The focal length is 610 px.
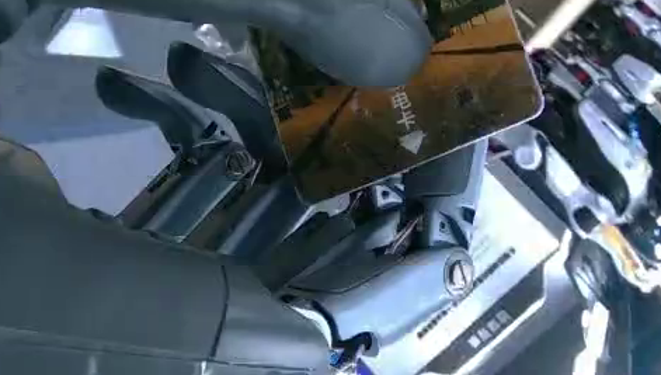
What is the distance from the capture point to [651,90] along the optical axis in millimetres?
3707

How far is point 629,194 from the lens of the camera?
186.7 cm

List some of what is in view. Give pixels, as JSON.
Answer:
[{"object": "card", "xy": [461, 82]}]

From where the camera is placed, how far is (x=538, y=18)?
7.846ft

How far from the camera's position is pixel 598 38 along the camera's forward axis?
3.933 meters

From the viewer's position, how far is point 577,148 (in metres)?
1.905

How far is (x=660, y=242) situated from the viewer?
198.1 centimetres

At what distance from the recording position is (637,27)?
3.741 m
